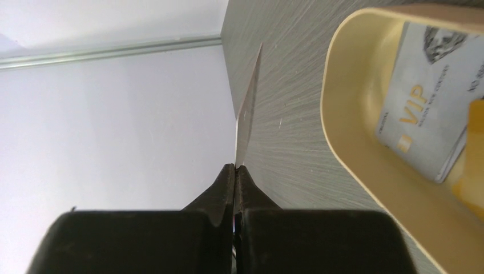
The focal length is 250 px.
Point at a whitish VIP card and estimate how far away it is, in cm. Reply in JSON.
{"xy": [436, 83], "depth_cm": 13.4}
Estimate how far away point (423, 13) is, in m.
0.116
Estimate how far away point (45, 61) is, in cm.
80.8
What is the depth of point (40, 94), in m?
0.811
